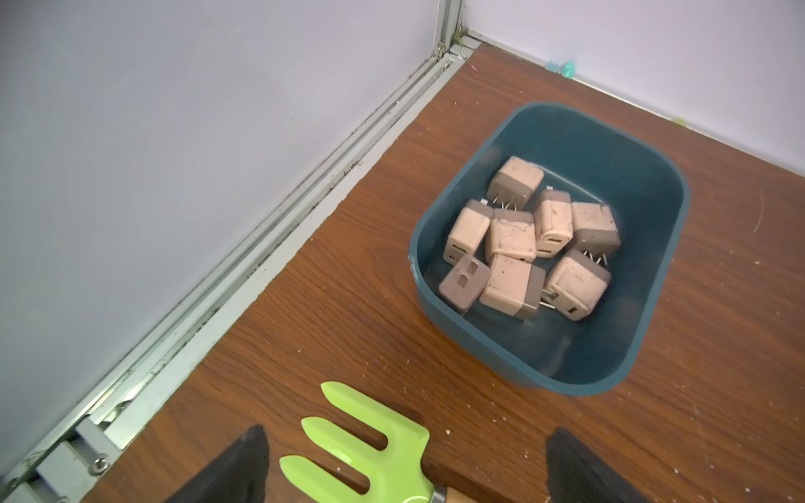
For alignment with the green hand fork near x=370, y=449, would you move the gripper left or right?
Left
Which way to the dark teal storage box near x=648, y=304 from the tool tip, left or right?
Right
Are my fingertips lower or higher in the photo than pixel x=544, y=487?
Higher
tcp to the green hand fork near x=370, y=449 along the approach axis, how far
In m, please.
Approximately 0.058 meters
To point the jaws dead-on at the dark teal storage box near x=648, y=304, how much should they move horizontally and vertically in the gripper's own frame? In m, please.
0.169 meters right; 0.023 meters down
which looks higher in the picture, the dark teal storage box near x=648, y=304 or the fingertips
The dark teal storage box near x=648, y=304
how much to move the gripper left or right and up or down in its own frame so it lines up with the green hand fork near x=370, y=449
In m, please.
0.022 meters left; 0.109 meters down
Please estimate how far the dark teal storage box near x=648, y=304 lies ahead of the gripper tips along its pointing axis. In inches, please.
Approximately 3.8 inches
